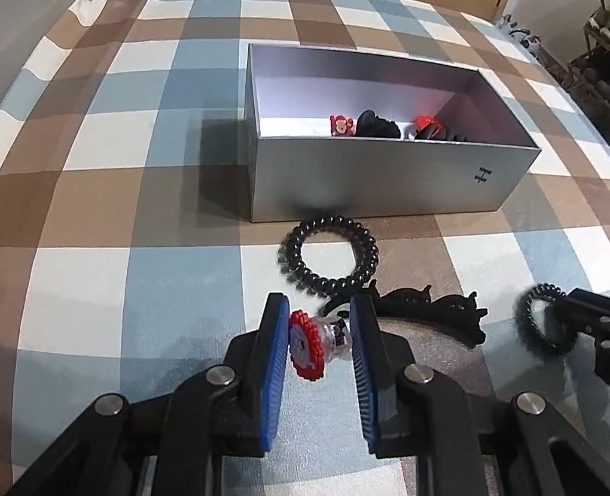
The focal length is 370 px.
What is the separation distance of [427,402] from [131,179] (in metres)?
0.215

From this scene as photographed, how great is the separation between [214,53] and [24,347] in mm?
299

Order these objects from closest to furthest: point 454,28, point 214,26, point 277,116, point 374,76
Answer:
point 374,76
point 277,116
point 214,26
point 454,28

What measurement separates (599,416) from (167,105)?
389mm

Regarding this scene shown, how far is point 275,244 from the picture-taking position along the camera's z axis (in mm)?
208

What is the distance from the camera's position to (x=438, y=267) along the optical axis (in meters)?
0.215

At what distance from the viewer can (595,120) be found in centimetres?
116.7

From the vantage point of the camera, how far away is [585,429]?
16.1 cm

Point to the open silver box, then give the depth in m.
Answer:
(378,177), 0.197 m

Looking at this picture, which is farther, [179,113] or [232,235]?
[179,113]

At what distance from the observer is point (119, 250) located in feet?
0.622

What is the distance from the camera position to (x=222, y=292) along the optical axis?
0.187 meters

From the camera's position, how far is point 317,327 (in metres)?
0.115

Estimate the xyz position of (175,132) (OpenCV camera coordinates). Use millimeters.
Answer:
(-94, -81, 245)

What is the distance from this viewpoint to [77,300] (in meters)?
0.169

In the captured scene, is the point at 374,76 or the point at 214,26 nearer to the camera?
the point at 374,76

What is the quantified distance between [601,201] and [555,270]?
0.482ft

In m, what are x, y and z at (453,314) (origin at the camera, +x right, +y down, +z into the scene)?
(0.080, 0.037, 0.187)
